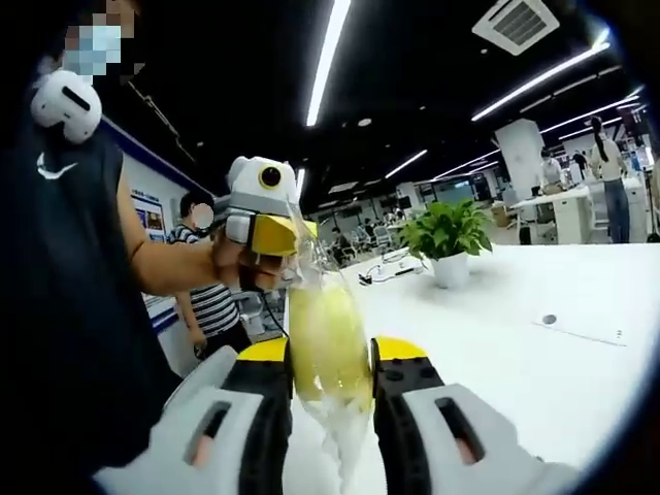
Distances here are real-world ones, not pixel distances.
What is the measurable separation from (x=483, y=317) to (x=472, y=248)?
26.5cm

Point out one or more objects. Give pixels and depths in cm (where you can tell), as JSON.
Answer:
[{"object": "white table", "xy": [516, 371]}, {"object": "potted plant", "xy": [449, 239], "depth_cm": 65.7}, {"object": "pale yellow translucent silicone block", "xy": [328, 345]}]

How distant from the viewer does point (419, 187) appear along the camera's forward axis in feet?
18.054

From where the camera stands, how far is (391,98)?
104.02 inches

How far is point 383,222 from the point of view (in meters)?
5.722

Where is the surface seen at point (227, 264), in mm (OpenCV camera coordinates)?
(-129, 26, 244)

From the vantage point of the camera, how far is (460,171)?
15.818ft

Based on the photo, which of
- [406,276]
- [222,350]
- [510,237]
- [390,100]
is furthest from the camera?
[510,237]

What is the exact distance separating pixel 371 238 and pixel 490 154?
4.033 meters

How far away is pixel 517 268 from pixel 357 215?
5283mm

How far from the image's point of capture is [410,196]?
5.432 meters

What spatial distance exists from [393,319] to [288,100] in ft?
9.132

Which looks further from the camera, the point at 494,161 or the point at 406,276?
the point at 494,161

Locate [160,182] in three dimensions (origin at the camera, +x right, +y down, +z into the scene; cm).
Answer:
(-212.4, -76.1, 198.1)

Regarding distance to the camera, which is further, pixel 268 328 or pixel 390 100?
pixel 390 100

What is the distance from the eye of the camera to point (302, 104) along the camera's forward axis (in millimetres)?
2481

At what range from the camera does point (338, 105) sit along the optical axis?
8.744 feet

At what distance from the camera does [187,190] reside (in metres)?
2.758
